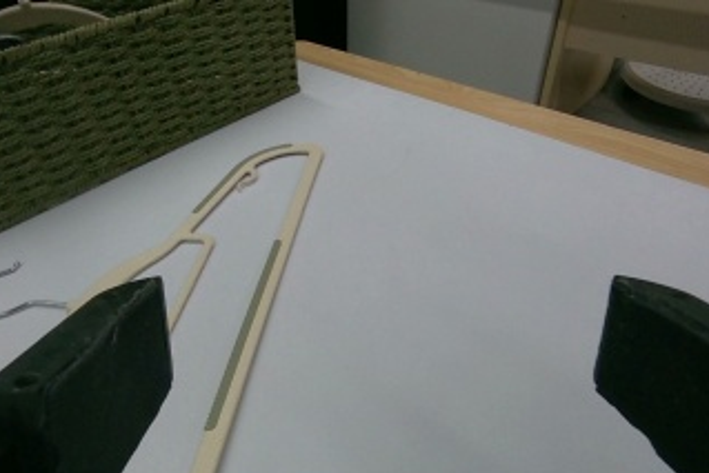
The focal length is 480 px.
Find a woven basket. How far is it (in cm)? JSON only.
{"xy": [5, 129], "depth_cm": 34.9}
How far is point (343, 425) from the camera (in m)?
0.242
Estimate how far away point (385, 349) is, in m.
0.274
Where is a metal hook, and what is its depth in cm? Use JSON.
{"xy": [54, 305], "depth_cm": 31.5}
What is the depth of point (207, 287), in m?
0.320
